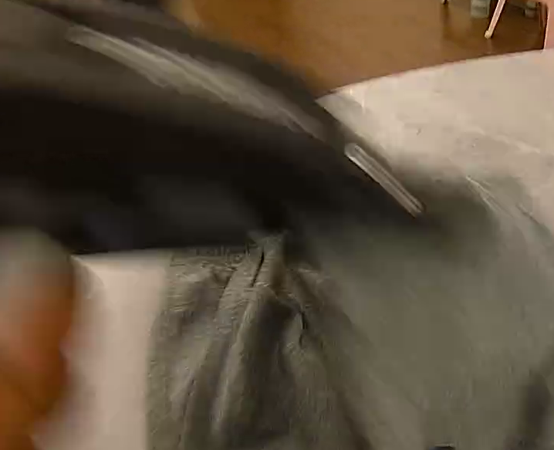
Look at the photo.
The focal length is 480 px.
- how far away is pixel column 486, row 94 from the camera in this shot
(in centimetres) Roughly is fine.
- 47 centimetres
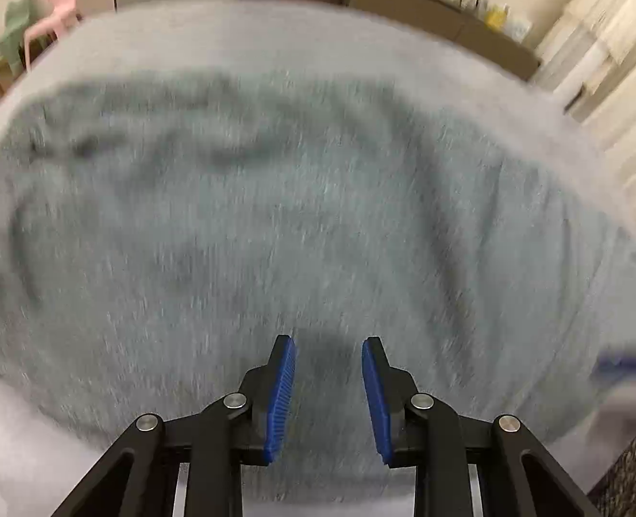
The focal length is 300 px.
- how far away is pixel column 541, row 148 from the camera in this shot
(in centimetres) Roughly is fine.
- 39 centimetres
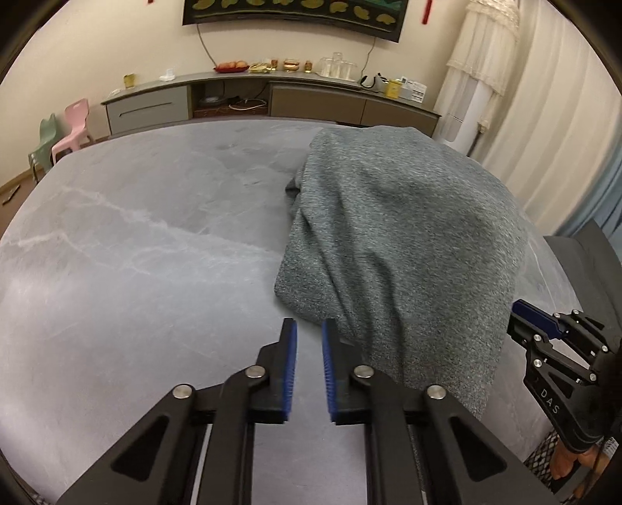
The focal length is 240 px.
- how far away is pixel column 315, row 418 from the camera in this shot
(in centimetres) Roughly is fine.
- 18 centimetres
